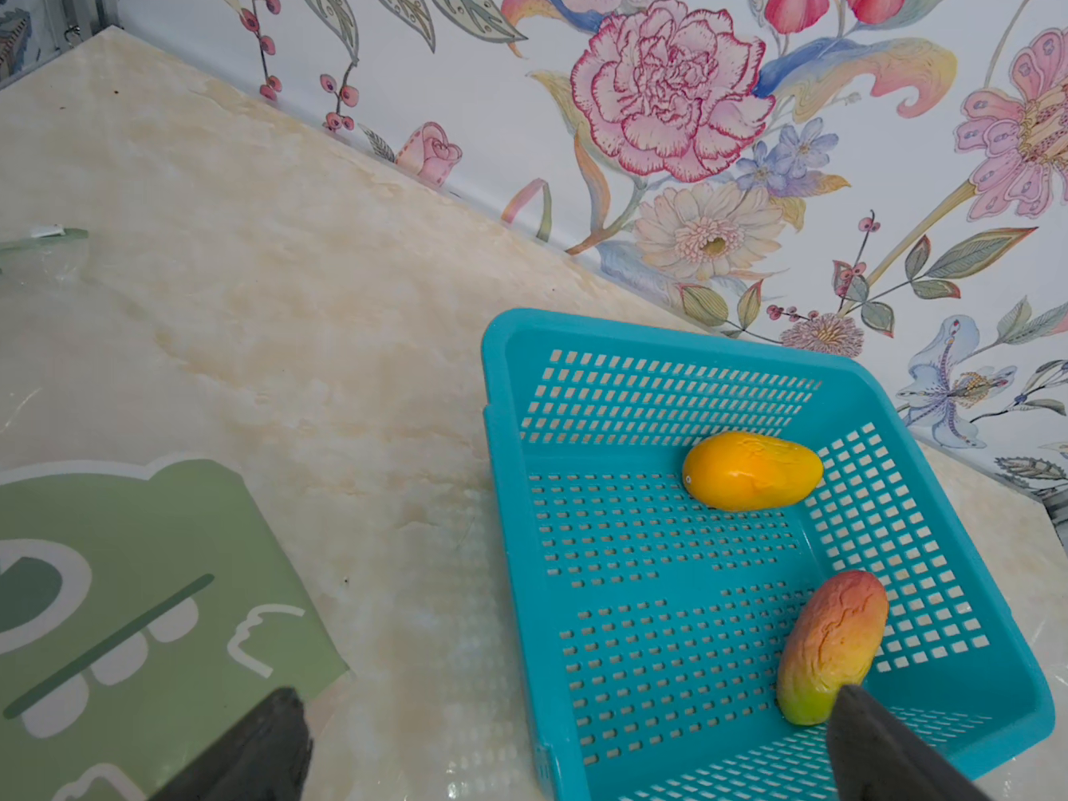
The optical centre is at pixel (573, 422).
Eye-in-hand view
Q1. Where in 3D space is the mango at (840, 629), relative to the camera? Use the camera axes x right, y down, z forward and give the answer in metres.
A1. 0.180, 0.133, 0.357

